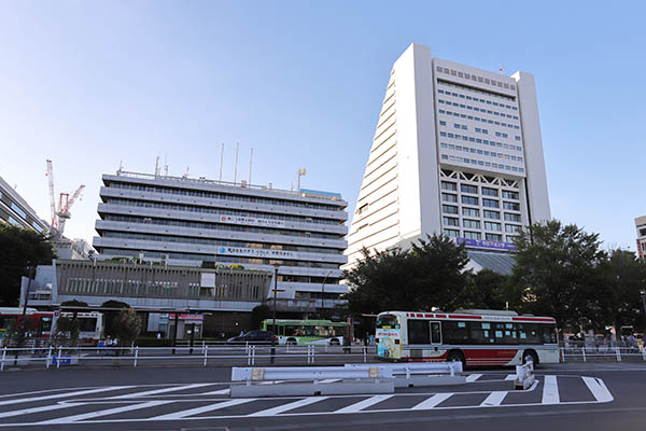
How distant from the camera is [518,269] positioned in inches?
1438

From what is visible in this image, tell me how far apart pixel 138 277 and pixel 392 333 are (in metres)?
51.8

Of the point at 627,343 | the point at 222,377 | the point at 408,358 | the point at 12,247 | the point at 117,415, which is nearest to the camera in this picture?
the point at 117,415

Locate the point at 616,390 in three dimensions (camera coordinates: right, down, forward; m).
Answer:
(9.19, 5.48, 13.52)

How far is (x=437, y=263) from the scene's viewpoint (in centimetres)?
3588

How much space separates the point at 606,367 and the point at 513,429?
19770mm

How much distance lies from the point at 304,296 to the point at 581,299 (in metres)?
52.2

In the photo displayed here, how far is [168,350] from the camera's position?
3247cm

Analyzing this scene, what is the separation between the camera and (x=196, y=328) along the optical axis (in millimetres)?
56000

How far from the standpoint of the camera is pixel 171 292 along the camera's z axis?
64250 mm

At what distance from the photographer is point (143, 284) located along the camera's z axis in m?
63.0

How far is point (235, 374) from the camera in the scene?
11.6m

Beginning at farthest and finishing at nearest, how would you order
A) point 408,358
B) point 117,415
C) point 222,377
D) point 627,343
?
point 627,343 > point 408,358 > point 222,377 > point 117,415

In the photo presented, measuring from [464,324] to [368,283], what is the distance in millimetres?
15247

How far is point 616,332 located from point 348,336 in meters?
29.1

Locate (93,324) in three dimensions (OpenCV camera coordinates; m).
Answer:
(-19.67, 9.35, 36.91)

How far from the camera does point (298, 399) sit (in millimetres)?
11523

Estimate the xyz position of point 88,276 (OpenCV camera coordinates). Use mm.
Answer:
(-33096, 8597, 60969)

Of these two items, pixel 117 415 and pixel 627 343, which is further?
pixel 627 343

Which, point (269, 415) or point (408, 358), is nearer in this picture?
point (269, 415)

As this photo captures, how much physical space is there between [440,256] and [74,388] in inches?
1138

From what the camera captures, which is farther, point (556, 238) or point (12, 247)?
point (12, 247)

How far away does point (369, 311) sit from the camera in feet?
151
